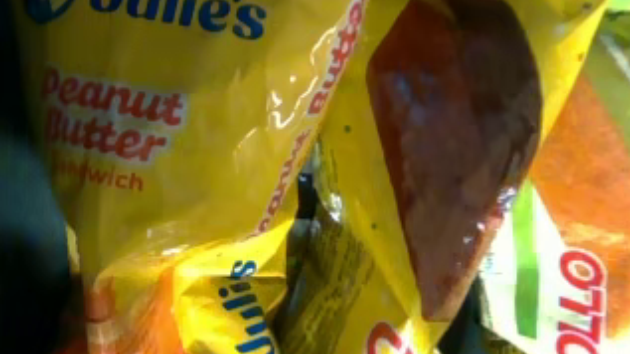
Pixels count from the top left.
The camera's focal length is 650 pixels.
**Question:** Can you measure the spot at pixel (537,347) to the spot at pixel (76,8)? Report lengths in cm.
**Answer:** about 9.8 cm

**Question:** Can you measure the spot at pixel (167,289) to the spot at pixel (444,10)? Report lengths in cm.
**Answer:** about 5.8 cm

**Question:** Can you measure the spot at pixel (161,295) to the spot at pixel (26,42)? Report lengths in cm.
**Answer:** about 4.0 cm

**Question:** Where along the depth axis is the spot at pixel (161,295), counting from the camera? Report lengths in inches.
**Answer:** about 3.7 in

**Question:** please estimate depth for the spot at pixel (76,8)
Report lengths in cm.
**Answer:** about 7.9 cm

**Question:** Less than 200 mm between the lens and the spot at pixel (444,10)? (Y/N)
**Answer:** Y

